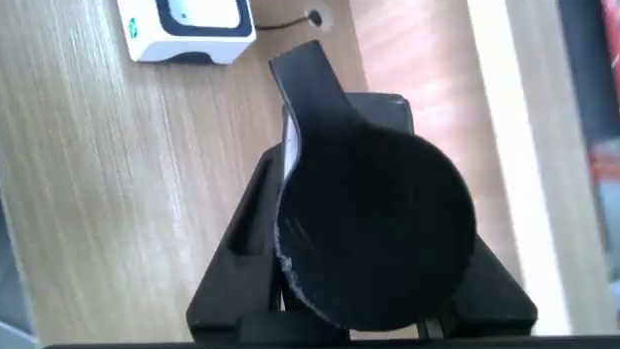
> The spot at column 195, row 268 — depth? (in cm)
31.4 cm
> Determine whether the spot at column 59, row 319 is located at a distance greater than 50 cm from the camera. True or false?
false
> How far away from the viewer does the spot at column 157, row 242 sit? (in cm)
29.4 cm
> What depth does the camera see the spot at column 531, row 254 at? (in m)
0.247 m
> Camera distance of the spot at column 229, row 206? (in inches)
13.6 in
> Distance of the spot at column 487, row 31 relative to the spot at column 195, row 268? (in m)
0.319 m
